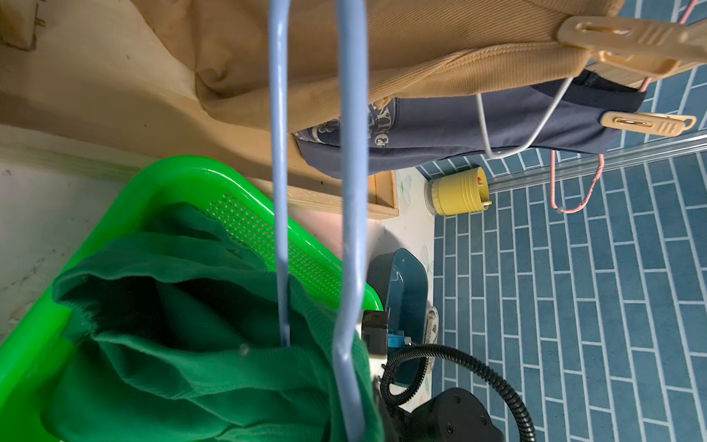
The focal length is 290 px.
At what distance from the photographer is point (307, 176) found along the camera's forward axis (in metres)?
0.485

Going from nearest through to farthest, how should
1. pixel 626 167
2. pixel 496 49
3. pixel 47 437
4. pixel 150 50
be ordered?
pixel 496 49 → pixel 47 437 → pixel 150 50 → pixel 626 167

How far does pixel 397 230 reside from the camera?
2.376 ft

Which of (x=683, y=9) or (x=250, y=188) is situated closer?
(x=250, y=188)

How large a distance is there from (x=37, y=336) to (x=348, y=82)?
24.2 centimetres

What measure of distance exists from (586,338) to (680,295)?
19.3 cm

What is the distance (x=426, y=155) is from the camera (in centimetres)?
37.2

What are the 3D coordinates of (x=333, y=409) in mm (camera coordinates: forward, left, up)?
(75, 5, -47)

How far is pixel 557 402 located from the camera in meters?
0.652

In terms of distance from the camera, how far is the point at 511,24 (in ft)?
0.606

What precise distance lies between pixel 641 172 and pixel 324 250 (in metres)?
0.818

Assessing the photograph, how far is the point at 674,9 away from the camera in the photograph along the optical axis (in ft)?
1.362

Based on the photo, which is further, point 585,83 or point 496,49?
point 585,83

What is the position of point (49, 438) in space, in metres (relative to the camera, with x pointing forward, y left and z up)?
(0.212, 0.230, -0.153)

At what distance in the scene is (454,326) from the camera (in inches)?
33.02

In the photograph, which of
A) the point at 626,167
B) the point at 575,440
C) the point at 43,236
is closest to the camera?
the point at 43,236

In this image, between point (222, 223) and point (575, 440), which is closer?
point (222, 223)

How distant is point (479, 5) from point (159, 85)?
0.331 metres

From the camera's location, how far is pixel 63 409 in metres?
0.195

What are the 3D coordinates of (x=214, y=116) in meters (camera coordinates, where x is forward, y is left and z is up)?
(0.347, 0.167, 0.116)

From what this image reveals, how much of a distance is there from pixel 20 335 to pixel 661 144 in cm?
105.8

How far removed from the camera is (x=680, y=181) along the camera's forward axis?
0.640m

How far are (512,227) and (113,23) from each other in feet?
2.970
